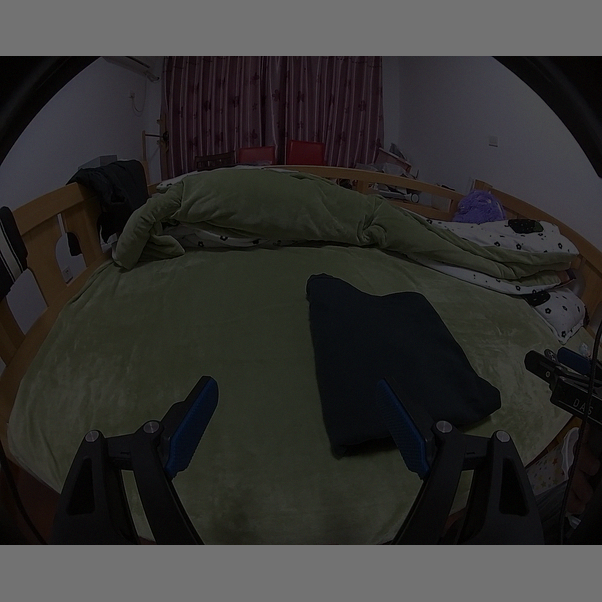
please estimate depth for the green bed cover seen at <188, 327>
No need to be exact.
about 44 centimetres

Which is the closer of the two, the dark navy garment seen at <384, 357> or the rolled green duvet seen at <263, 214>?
the dark navy garment

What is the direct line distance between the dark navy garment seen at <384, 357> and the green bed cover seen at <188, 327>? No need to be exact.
about 38 centimetres

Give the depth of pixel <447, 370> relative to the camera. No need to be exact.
about 31 centimetres

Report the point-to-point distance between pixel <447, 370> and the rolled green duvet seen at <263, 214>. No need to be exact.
about 63 centimetres

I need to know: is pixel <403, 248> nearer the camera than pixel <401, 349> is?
no

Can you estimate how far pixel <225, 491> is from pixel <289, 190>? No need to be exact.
about 78 centimetres

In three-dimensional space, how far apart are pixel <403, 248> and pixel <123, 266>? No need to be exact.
about 98 centimetres

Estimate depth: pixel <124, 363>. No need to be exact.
about 35 centimetres

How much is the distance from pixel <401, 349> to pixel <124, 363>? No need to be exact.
about 51 centimetres

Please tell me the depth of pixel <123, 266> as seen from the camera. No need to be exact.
about 63 centimetres

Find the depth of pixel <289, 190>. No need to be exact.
about 68 centimetres

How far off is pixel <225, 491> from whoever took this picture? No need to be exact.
about 21 centimetres

